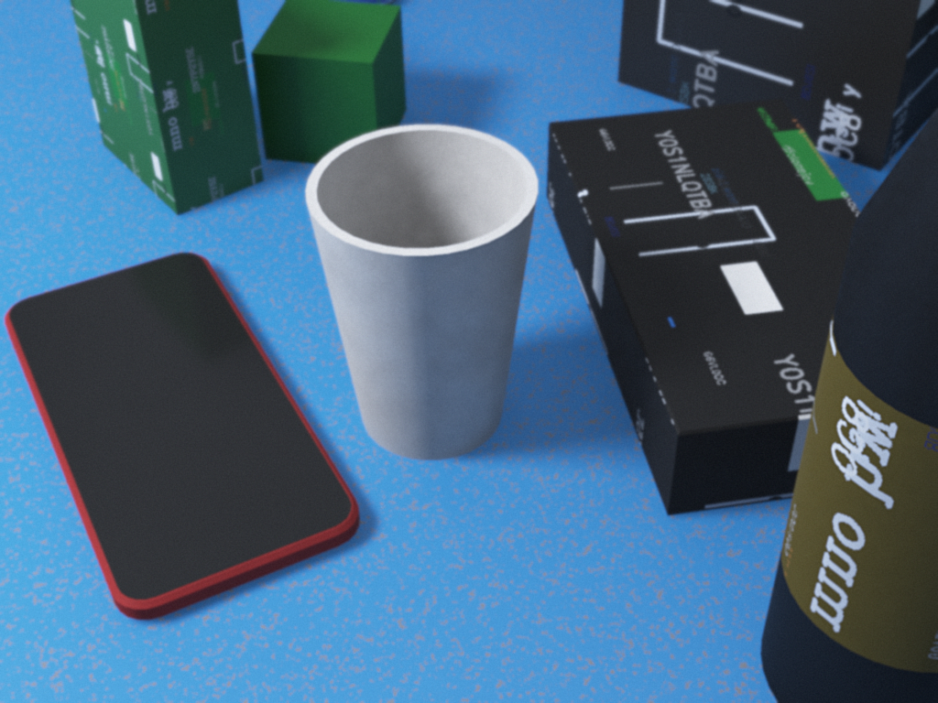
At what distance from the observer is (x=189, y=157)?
1.636 ft

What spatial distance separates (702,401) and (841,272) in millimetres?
80

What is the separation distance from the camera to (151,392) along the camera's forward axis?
16.61 inches

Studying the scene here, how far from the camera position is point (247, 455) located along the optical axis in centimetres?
40.0

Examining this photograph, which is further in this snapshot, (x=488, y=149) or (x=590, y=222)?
(x=590, y=222)

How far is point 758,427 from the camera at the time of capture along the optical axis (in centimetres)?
36.9

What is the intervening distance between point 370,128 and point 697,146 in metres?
0.132

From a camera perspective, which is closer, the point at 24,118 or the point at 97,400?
the point at 97,400

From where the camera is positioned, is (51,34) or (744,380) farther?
(51,34)

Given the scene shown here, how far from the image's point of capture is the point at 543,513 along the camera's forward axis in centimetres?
39.1

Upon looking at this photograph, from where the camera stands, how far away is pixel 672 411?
37.2 centimetres

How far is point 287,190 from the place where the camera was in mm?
523

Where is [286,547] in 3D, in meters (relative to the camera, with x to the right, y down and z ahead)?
(-0.053, 0.057, 0.372)

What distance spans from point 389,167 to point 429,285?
60 mm

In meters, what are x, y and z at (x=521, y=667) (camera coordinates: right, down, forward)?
(0.014, 0.086, 0.349)

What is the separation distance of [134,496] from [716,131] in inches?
9.90

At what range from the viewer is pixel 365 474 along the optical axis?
1.326 ft
